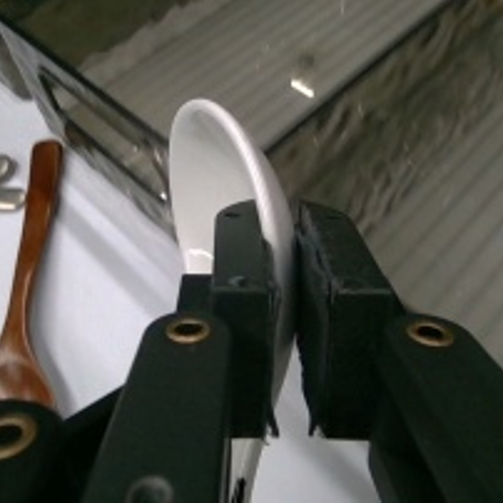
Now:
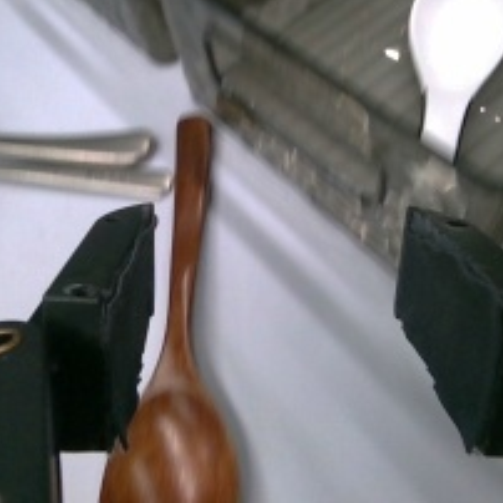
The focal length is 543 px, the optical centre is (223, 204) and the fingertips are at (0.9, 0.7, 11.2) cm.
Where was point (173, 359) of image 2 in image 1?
[11, 339]
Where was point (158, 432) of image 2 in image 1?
out of view
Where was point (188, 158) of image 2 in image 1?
[38, 177]
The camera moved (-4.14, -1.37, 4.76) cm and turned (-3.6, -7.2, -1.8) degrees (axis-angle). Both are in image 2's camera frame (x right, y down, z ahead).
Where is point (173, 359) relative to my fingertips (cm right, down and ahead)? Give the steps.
Match in image 1: (11, 339)
Lens distortion: small
With the camera's turn undone = (11, 339) rotated by (3.6, 7.2, 1.8) degrees = (85, 293)
Shift in x = 85 - 173 = -88 px
Pixels from centre = 85 - 223 = -138 px
Depth = (focal length × move right - pixels from centre × move ahead) / shift = (543 × (-4.14) - (-138) × 4.76) / (-88) = (-2248.02 - (-656.88)) / (-88) = -1591.14 / (-88) = 18.1 cm
Right of the camera = (x - centre x) × depth / focal length = (173 - 223) × 18.1 / 543 = -1.7 cm
Down from the camera = (y - centre y) × depth / focal length = (359 - 204) × 18.1 / 543 = 5.2 cm
From the fingertips = (right, down, depth) - fingertips = (-1.7, 5.2, 18.1) - (0.9, 0.7, 11.2) = (-2.6, 4.5, 6.9) cm
Would closing now pinch that exact spot? no
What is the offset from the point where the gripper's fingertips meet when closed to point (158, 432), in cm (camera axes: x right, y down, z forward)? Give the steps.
Match in image 1: out of view, so can't triangulate
Depth ≈ 16.0 cm
Right of the camera = (x - centre x) × depth / focal length = (158 - 223) × 16.0 / 543 = -1.9 cm
Down from the camera = (y - centre y) × depth / focal length = (432 - 204) × 16.0 / 543 = 6.7 cm
From the fingertips = (right, down, depth) - fingertips = (-1.9, 6.7, 16.0) - (0.9, 0.7, 11.2) = (-2.8, 6.0, 4.8) cm
Would closing now pinch that exact spot? no
